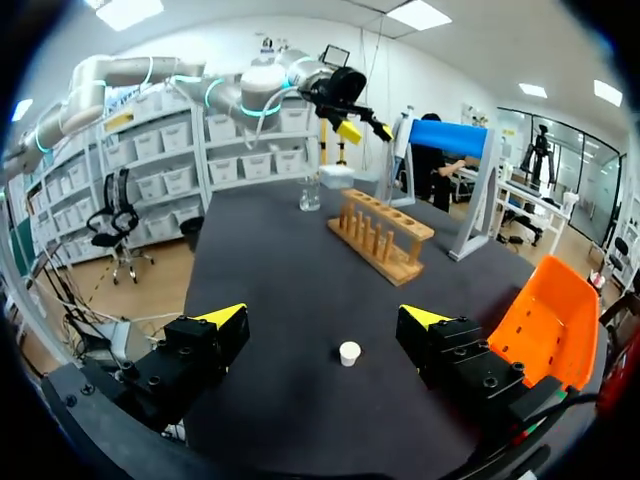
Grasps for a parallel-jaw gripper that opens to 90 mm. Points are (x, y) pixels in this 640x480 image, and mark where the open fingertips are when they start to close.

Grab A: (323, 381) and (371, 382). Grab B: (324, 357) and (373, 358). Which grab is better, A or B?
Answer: B

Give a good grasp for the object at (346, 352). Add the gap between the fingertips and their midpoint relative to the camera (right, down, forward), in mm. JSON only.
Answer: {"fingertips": [[330, 355], [368, 360]], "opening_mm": 42, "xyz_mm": [27, 138, 202]}

